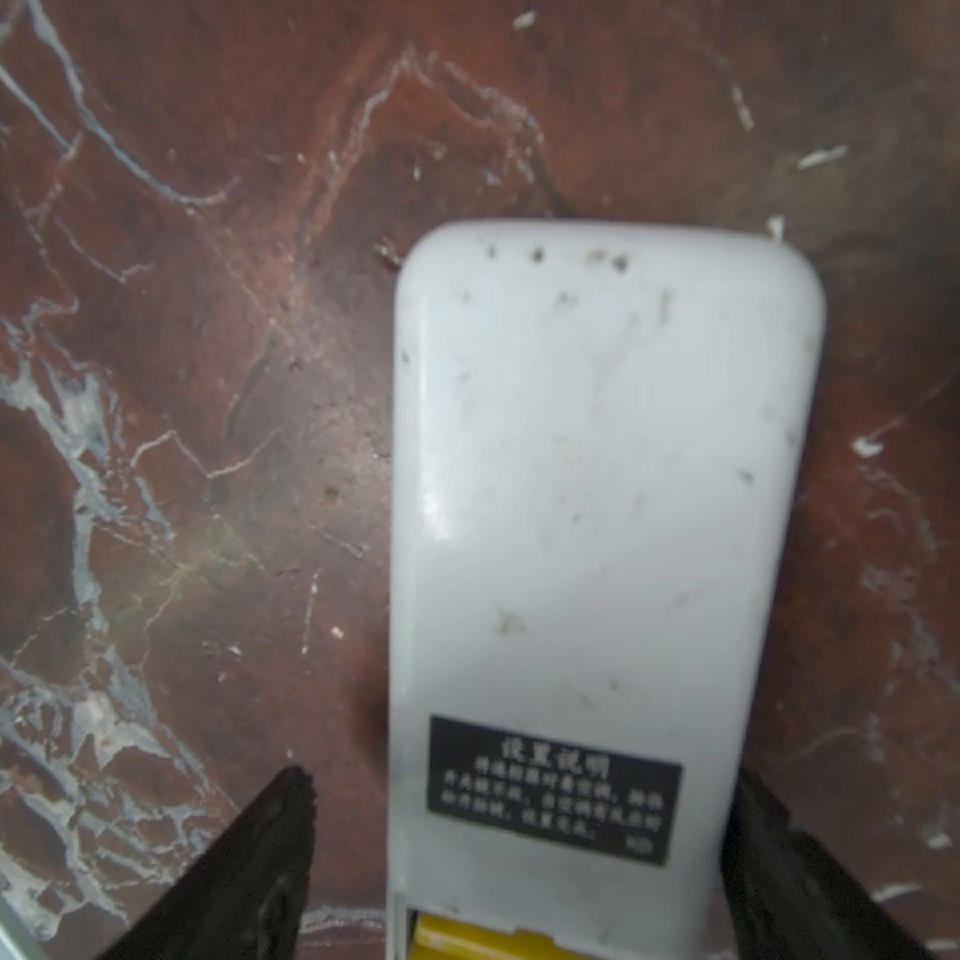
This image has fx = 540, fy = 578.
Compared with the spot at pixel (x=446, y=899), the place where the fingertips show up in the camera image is higher.
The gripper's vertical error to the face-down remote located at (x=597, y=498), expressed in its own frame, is 2 in up.
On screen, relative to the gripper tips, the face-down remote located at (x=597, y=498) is higher.
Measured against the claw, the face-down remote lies right.
